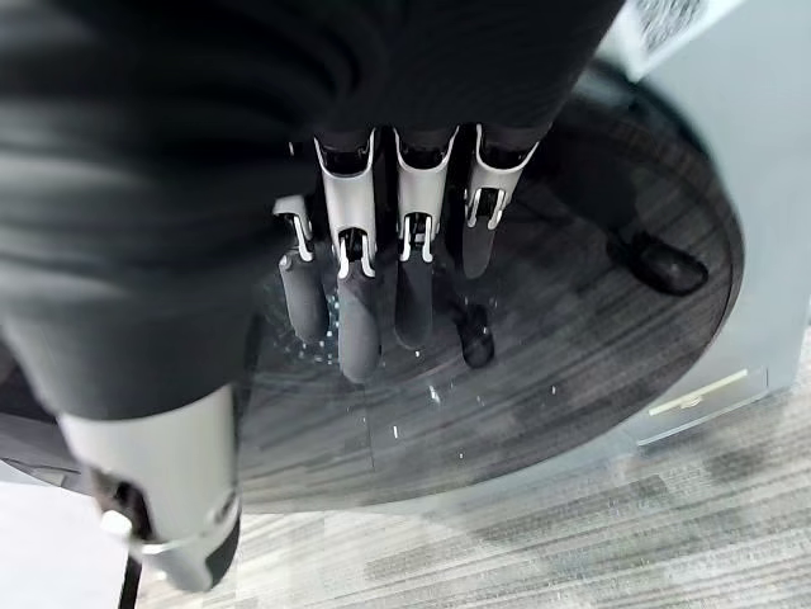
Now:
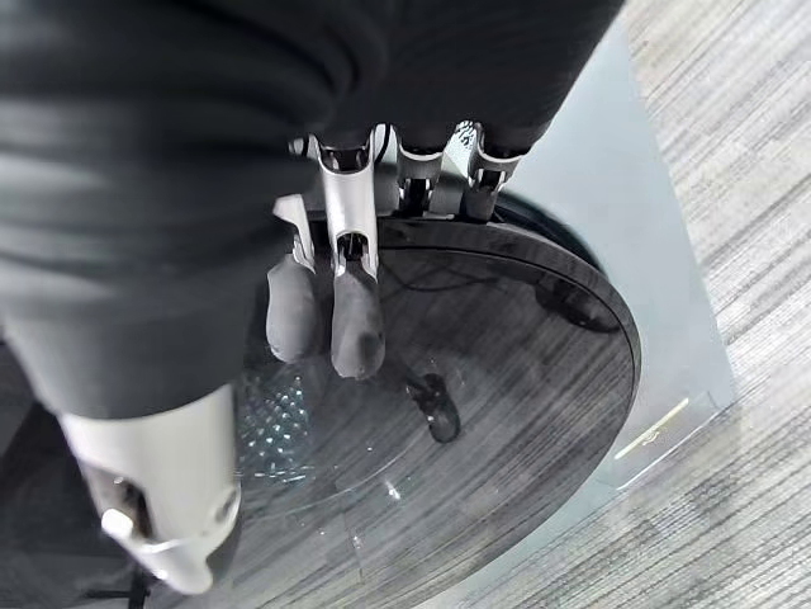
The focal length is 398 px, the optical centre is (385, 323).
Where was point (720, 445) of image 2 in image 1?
[756, 425]
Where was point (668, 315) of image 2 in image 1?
[766, 280]
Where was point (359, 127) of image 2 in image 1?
on the gripper
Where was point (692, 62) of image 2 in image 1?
out of view
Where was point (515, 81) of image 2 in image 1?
on the gripper
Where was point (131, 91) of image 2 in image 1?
on the gripper
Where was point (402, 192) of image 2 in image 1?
hidden
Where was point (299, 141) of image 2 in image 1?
on the gripper
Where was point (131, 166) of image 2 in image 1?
on the gripper
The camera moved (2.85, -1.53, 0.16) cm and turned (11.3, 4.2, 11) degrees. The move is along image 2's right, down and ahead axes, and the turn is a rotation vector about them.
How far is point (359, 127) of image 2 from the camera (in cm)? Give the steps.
Same point in image 1: it moves with the camera, so can't triangulate
Estimated depth ≈ 7.4 cm
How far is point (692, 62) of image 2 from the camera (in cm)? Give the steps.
Same point in image 1: out of view, so can't triangulate
Estimated depth ≈ 66.8 cm
